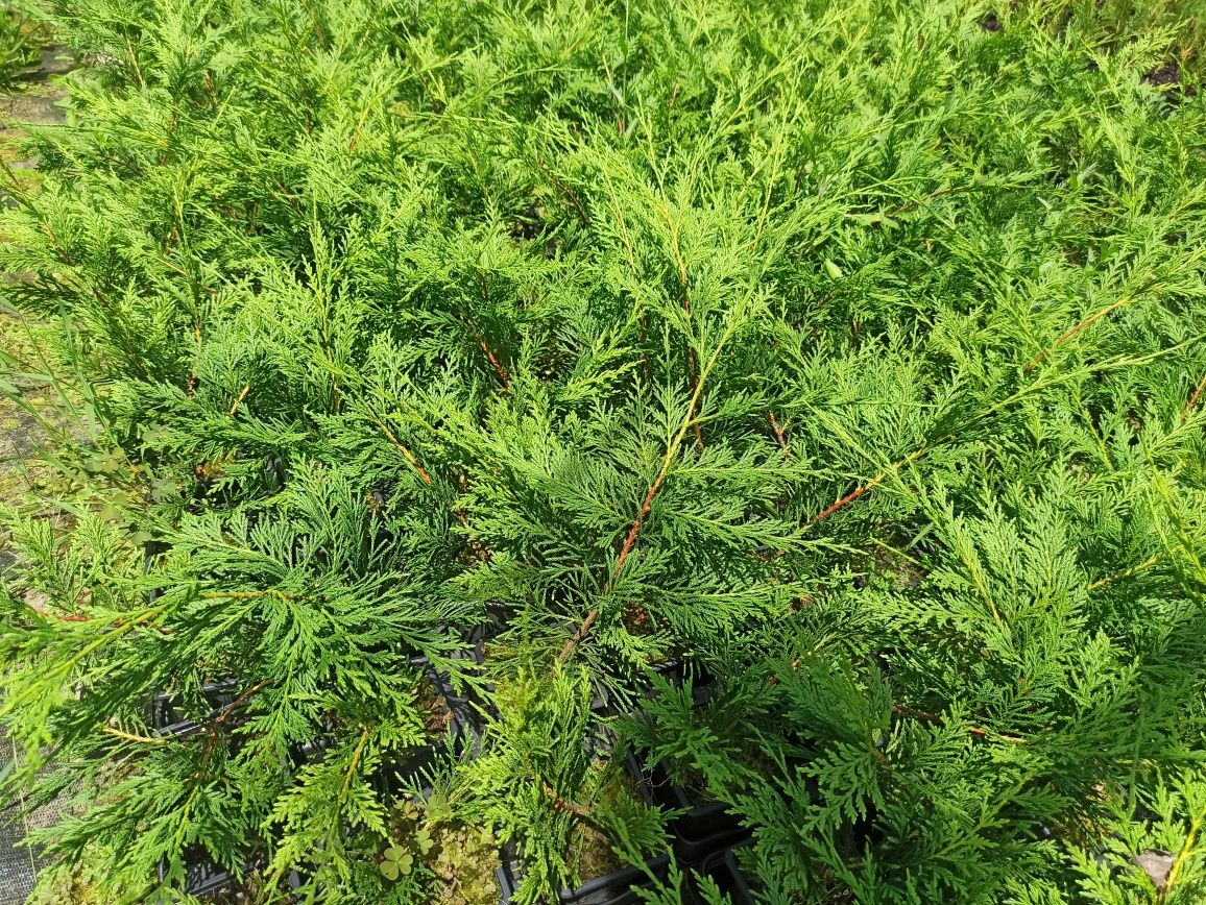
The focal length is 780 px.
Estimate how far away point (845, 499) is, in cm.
74.7
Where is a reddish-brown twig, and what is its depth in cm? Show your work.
Pixel: (1075, 332)
Edge pixels: (1022, 370), (1128, 295)
Apparent size = sqrt((1128 - 1022)^2 + (370 - 295)^2) = 130 px
Real size ≈ 13.0 cm
Depth = focal length * real size / apparent size = 780 * 13.0 / 130 = 78.0 cm
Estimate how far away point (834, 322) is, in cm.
89.5
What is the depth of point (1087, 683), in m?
0.599
